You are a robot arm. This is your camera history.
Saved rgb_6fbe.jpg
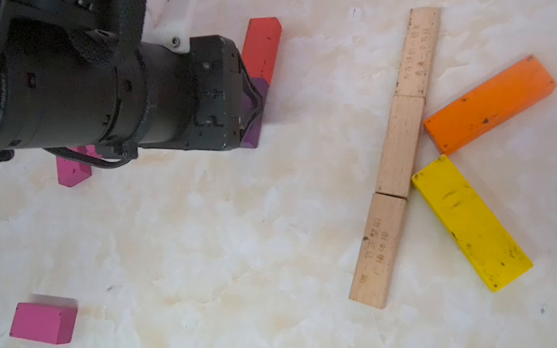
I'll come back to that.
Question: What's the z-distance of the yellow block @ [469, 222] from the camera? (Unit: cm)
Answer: 23.8 centimeters

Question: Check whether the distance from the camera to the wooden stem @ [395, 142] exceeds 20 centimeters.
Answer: yes

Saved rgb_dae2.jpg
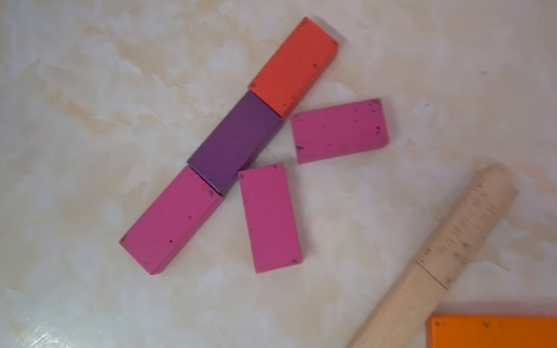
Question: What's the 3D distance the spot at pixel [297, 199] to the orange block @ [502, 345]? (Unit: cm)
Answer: 15.0 centimeters

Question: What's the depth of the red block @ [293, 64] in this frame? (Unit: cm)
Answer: 24.4 centimeters

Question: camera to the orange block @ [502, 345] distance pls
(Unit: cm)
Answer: 20.2 centimeters

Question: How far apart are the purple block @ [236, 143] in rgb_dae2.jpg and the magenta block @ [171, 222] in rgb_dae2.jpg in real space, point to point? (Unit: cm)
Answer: 6.1 centimeters

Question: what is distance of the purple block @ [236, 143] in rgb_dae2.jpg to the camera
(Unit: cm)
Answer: 23.8 centimeters

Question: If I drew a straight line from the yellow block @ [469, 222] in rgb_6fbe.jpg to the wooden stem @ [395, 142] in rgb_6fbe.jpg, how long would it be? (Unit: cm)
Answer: 7.6 centimeters

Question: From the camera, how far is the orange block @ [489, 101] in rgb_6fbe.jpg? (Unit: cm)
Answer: 25.6 centimeters

